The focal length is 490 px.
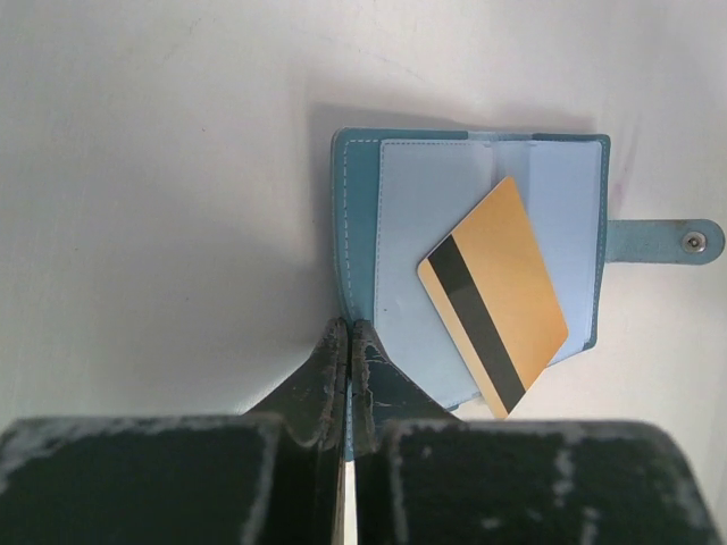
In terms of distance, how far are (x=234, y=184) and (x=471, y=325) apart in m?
0.099

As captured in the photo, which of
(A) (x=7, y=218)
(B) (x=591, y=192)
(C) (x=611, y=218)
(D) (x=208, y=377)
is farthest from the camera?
(C) (x=611, y=218)

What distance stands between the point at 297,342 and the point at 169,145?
6.4 cm

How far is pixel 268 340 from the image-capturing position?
0.139 meters

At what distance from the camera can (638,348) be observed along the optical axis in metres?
0.292

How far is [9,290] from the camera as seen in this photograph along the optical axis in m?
0.100

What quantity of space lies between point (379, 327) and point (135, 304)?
73mm

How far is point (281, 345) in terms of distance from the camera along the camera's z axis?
14.1cm

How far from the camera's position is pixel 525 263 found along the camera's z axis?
0.191 m

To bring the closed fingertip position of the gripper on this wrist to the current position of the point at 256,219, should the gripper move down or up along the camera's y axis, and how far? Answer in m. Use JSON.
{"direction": "up", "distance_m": 0.033}

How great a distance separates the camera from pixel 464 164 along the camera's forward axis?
0.544 ft

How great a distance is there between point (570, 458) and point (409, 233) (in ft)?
0.417

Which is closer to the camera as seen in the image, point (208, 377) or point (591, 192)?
point (208, 377)

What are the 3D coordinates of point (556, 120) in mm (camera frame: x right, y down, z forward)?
(83, -65, 211)

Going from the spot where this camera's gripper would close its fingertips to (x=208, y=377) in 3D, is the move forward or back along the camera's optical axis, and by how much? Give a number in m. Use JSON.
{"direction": "back", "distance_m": 0.020}

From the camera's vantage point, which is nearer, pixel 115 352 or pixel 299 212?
pixel 115 352

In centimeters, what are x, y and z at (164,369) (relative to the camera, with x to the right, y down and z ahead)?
(-5.0, 2.4, 12.1)

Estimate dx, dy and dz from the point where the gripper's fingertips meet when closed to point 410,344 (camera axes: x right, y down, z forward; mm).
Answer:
(20, 6, 17)

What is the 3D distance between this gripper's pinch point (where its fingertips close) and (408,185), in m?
0.050

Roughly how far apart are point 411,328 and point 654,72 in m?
0.211

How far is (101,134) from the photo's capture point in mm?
107

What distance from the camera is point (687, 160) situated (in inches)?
11.82

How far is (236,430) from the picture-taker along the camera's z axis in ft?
0.111

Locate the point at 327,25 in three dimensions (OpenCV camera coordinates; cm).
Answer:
(-1.0, -7.0, 13.8)

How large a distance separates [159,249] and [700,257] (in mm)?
229

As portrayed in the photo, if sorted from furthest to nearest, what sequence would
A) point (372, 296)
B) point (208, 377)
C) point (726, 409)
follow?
1. point (726, 409)
2. point (372, 296)
3. point (208, 377)

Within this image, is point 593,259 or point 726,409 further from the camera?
point 726,409
